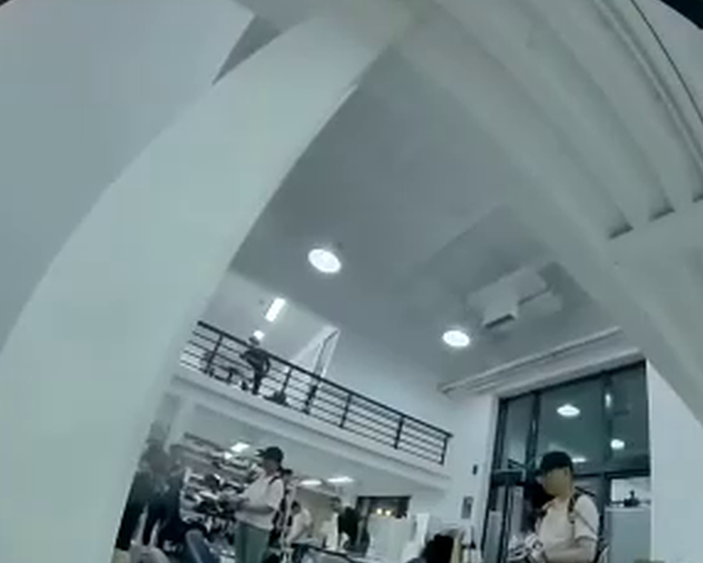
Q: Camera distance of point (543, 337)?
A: Approximately 586.6 cm
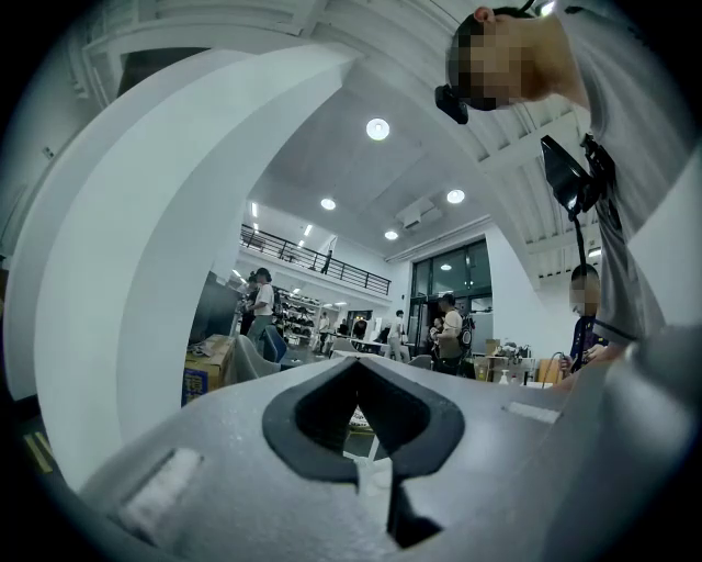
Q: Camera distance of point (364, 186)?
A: Approximately 479.9 cm
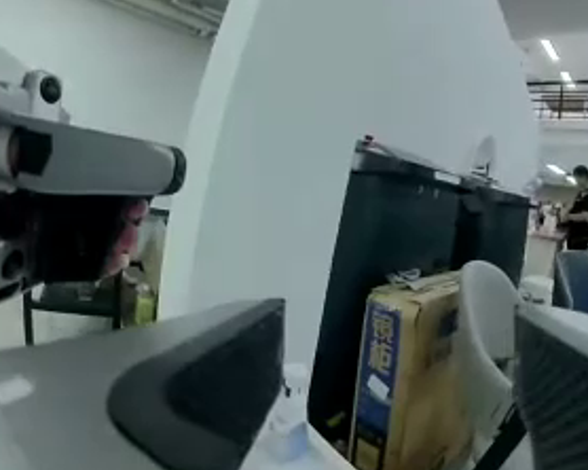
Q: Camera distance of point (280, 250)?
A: Approximately 52.2 cm
